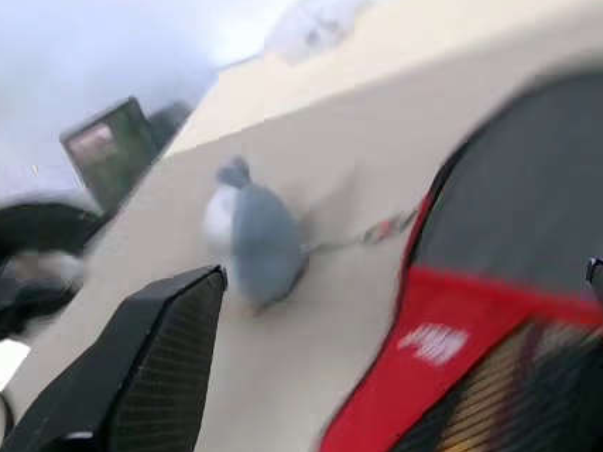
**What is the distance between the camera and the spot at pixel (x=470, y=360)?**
225 mm

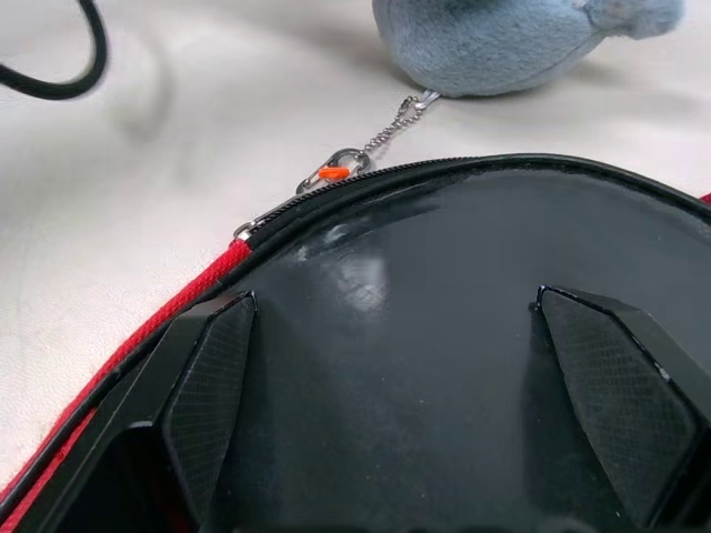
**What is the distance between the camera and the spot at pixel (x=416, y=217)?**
119 mm

